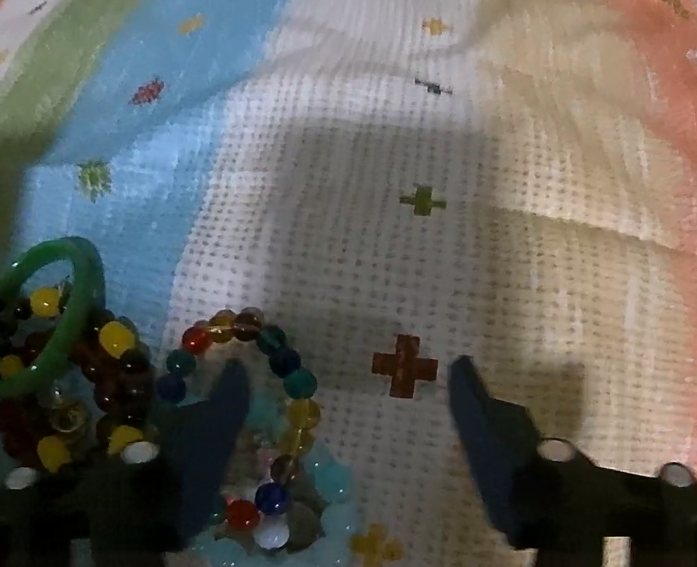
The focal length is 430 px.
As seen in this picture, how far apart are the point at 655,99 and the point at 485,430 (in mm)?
196

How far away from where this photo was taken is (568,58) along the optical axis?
6.94 inches

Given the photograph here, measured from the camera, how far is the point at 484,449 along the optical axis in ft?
0.279

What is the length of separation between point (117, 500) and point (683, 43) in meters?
0.350

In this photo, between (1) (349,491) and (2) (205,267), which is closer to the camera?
(1) (349,491)

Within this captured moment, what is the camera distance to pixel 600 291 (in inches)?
5.34

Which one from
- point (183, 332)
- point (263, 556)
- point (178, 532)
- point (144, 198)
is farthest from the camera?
point (144, 198)

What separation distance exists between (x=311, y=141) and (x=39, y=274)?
134mm

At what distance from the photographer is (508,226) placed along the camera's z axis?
14.5 centimetres

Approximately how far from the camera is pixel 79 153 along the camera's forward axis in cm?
17.8

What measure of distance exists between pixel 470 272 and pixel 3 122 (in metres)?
0.284

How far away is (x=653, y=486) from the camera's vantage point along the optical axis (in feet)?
0.209

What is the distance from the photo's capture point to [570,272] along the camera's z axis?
0.138m

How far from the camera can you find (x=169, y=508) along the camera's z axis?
6.5 cm

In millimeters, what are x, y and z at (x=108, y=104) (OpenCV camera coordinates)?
(-127, -93, 189)

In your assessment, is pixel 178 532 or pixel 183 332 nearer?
pixel 178 532

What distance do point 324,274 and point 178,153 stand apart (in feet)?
0.282

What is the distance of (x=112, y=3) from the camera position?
22.9 cm

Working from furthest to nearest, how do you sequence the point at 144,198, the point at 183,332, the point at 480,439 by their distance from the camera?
1. the point at 144,198
2. the point at 183,332
3. the point at 480,439

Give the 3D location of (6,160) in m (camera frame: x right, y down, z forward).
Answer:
(-0.197, -0.068, 0.184)

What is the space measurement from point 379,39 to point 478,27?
2.11 inches

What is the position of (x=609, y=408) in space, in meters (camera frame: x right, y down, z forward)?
(0.087, 0.043, 0.123)

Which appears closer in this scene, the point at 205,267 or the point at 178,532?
the point at 178,532
